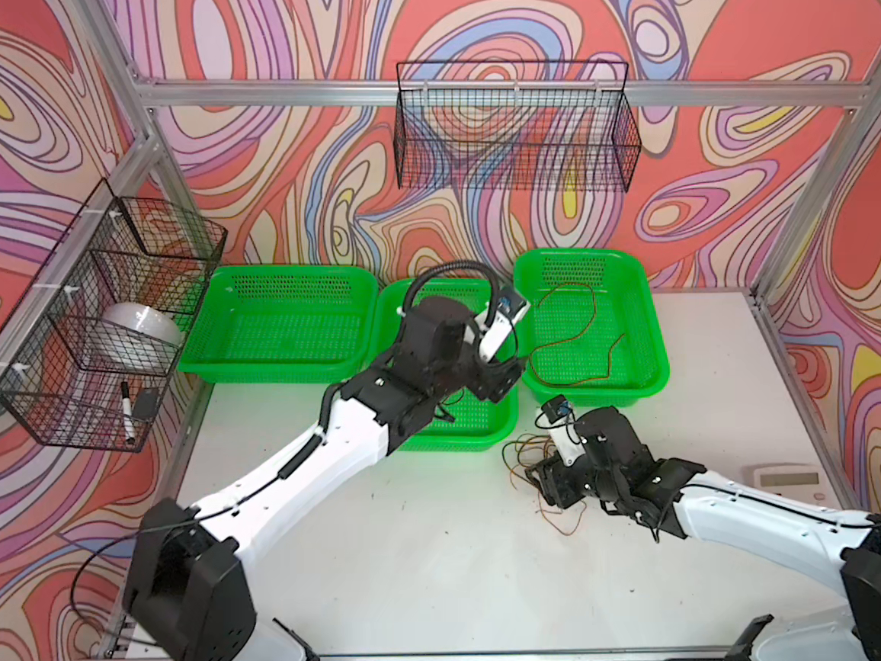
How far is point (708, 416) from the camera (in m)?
1.042
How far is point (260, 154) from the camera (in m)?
1.019
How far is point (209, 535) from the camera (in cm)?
43.5
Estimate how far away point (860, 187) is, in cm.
99.4
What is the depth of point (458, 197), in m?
1.110
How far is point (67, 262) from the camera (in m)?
0.742
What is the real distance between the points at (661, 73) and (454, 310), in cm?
63.0
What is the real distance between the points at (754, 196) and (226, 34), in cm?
99.7
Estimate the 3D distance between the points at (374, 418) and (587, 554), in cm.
51.8
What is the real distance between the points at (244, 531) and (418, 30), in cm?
78.6
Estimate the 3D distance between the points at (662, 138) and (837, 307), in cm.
45.0
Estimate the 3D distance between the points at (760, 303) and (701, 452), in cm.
49.1
